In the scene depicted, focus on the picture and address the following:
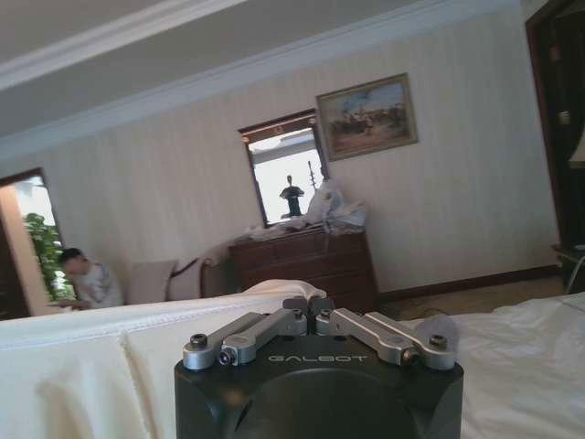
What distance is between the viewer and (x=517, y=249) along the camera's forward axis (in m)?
3.067

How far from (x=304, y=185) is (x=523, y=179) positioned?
1.852 metres

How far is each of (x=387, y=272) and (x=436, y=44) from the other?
201.1 centimetres

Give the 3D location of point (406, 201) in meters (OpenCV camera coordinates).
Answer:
(1.050, -0.181, 3.205)

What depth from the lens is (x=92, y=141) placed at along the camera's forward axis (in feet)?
12.208

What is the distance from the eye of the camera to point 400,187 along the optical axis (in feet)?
10.490

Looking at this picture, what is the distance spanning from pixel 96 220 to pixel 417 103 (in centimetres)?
342.1

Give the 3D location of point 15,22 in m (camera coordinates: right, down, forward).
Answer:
(-1.660, -1.214, 2.166)

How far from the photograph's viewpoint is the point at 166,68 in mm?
3030

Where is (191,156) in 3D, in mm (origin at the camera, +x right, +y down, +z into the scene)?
(-961, -642, 3534)

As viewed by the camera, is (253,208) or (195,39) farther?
(253,208)

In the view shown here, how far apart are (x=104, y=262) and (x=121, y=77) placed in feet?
6.454

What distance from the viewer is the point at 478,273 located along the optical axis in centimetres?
315.8

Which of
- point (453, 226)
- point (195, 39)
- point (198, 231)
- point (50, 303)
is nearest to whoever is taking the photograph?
point (195, 39)

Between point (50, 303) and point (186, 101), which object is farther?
point (50, 303)

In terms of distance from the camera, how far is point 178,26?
2.388 meters

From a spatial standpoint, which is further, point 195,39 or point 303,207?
point 303,207

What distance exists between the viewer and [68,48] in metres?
2.519

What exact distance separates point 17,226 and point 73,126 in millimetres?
1570

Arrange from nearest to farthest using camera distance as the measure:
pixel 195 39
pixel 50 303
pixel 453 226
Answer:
pixel 195 39, pixel 453 226, pixel 50 303

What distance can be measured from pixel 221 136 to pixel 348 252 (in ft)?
5.424

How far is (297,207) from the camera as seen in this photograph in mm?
3348

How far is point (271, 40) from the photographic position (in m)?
3.013
